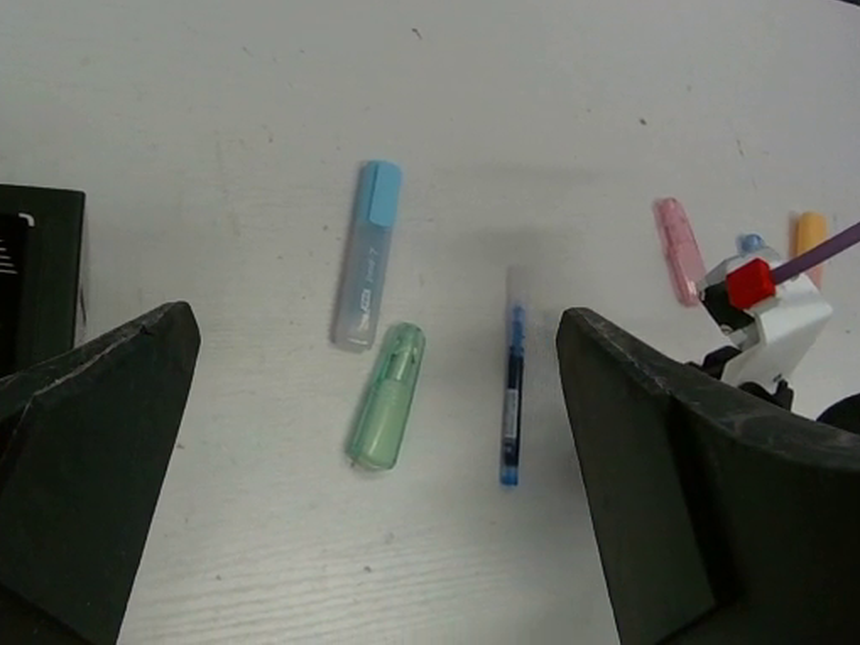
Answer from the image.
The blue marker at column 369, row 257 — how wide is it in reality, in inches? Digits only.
1.0
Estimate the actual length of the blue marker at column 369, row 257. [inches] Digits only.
4.6
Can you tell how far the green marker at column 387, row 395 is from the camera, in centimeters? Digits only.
37.7
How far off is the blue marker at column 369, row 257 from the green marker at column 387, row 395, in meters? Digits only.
0.081
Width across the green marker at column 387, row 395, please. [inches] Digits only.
1.0
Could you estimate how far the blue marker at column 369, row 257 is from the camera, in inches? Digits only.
15.5
